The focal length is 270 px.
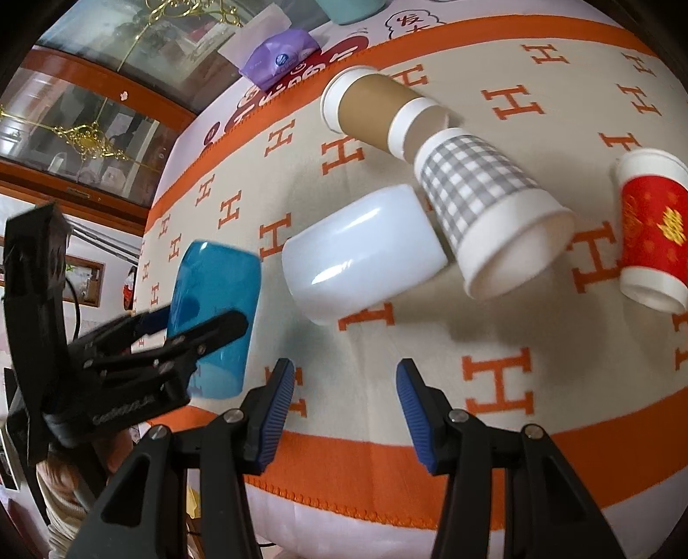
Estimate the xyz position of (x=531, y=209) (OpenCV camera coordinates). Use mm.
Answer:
(75, -30, 86)

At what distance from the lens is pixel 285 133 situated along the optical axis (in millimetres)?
297

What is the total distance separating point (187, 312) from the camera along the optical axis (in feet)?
0.503

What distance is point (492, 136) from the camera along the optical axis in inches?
6.48

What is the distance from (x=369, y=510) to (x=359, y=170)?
0.286 metres

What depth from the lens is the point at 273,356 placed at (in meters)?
0.227

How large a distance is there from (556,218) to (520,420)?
0.118 metres

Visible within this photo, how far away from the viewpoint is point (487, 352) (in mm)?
142

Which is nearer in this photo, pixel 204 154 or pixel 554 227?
pixel 554 227

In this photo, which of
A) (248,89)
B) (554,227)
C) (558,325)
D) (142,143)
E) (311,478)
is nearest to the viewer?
(554,227)

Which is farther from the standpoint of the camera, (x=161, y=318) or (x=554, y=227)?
(x=161, y=318)

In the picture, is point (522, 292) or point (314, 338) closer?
point (522, 292)

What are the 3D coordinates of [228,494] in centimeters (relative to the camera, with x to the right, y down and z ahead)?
(-2.6, 4.8, 4.1)

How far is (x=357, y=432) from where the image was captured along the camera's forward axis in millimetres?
172

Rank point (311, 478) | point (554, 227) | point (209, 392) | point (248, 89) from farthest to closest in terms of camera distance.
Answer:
point (248, 89) → point (311, 478) → point (209, 392) → point (554, 227)

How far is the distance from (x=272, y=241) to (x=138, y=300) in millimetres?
466

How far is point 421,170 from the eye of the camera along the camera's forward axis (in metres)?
0.143

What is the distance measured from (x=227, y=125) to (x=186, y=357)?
483 millimetres

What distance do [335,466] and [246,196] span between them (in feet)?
1.002

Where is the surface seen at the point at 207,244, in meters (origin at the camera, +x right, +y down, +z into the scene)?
(-0.091, -0.024, 0.160)

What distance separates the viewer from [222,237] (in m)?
0.313

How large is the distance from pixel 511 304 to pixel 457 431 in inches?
4.26

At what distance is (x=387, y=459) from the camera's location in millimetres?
155
